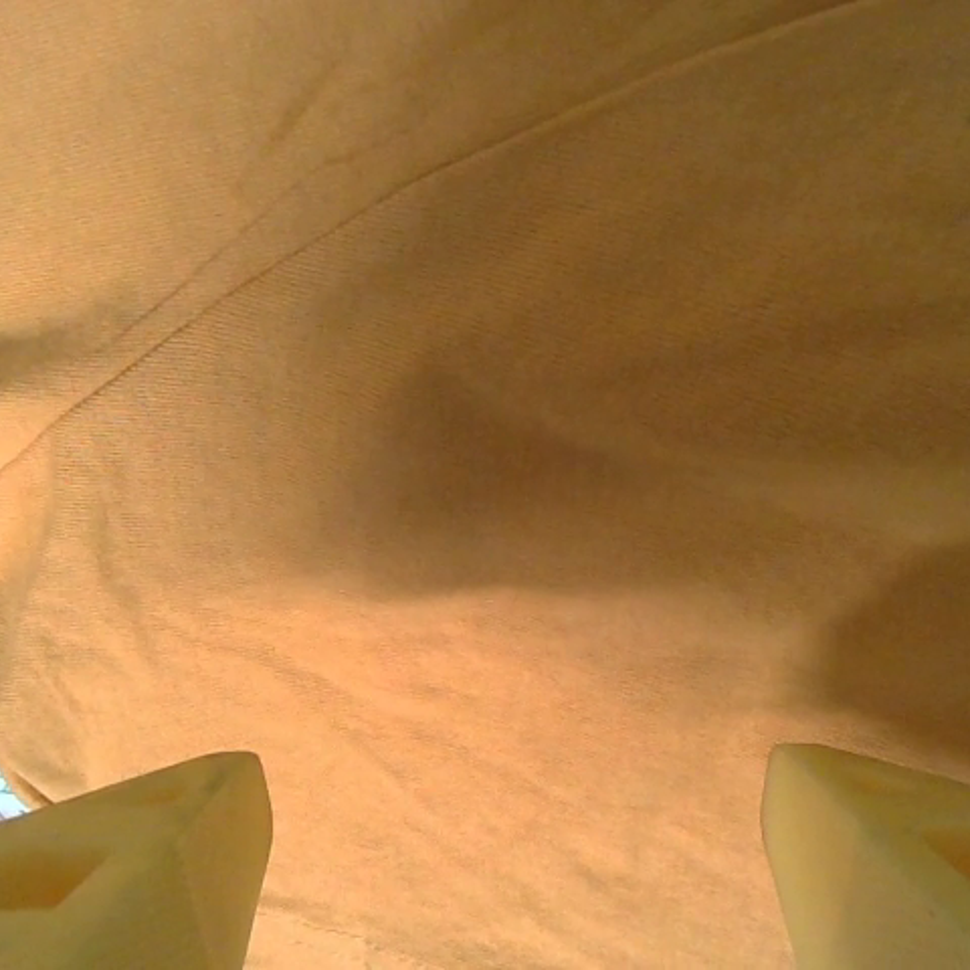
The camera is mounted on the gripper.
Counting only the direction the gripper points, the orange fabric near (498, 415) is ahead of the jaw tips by 26 millimeters.
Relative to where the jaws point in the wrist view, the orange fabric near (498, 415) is 37 millimeters up.
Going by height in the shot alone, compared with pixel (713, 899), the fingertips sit higher.
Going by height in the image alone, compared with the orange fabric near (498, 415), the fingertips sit lower.
